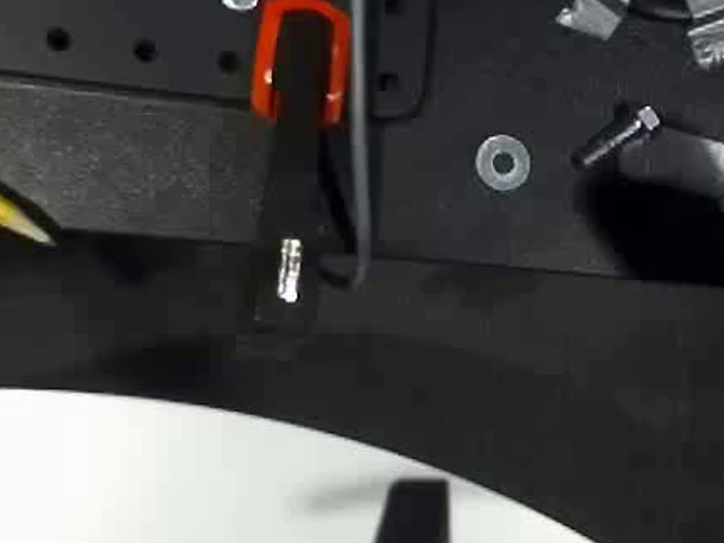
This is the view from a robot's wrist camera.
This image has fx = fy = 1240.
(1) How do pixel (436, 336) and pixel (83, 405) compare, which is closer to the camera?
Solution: pixel (83, 405)
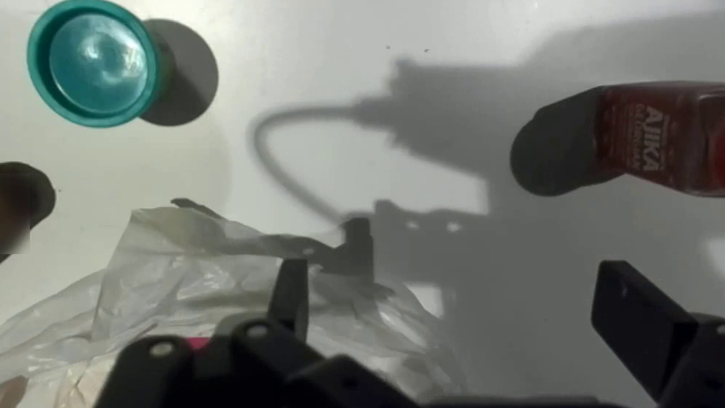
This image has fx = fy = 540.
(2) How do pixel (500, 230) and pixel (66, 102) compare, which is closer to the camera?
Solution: pixel (66, 102)
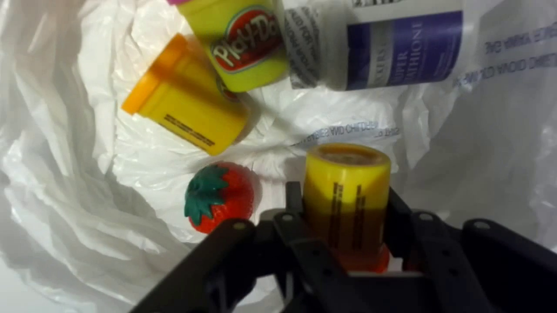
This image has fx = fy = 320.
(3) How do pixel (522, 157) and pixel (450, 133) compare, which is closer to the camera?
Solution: pixel (522, 157)
